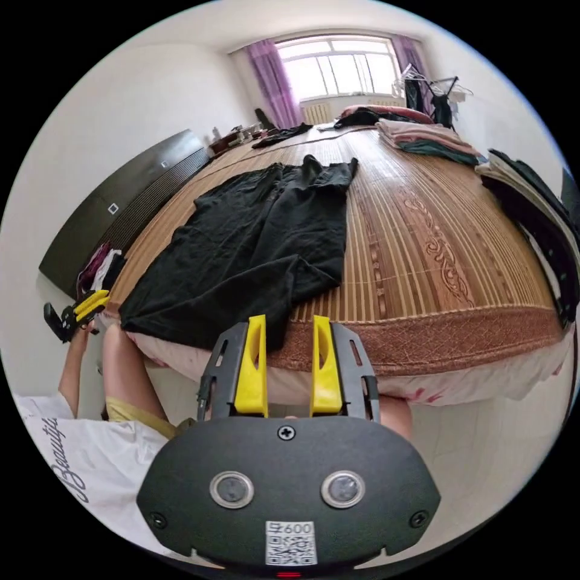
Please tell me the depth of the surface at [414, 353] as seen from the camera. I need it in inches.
6.9

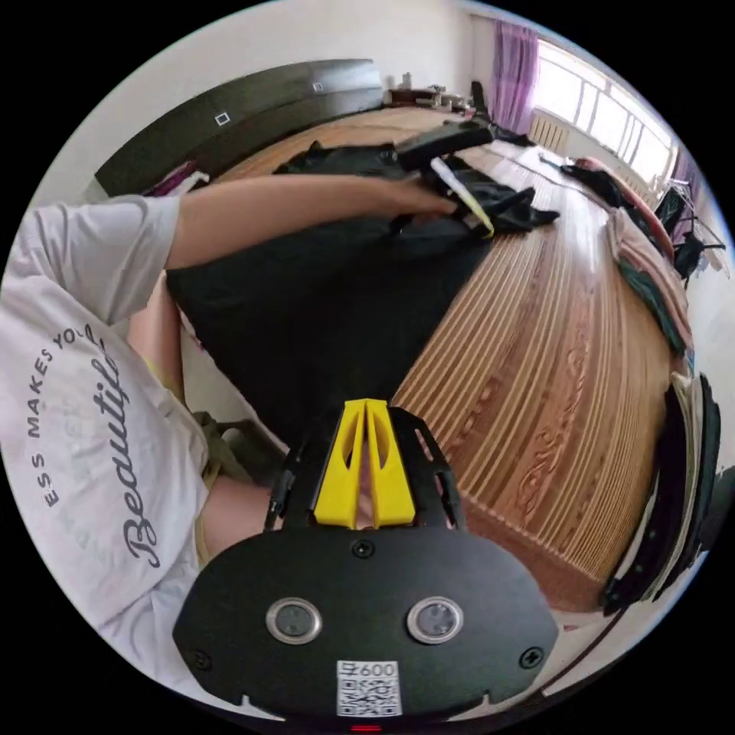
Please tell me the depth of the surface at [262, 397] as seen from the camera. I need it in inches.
12.5

